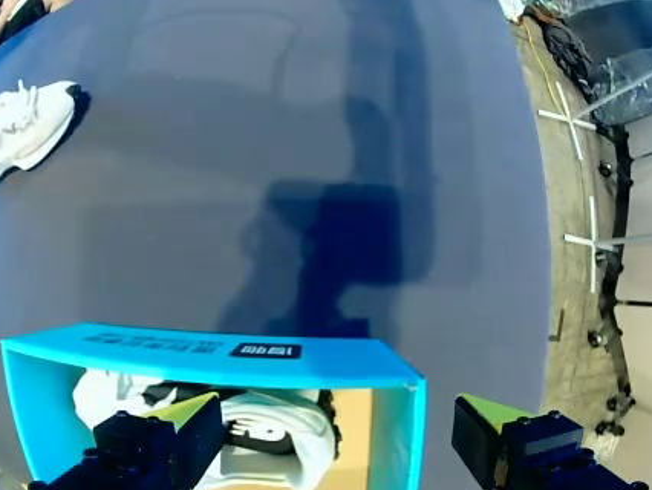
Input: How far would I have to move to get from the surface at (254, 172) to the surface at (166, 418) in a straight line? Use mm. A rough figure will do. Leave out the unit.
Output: 298
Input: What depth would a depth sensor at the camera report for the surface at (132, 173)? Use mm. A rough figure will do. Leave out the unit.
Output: 338
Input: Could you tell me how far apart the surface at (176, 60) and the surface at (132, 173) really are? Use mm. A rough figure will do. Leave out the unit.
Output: 169
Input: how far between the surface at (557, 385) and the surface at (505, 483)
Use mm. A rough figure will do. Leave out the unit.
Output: 1529
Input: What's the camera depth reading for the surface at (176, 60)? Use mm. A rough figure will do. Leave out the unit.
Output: 358
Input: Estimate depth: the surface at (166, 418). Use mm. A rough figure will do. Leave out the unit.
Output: 77
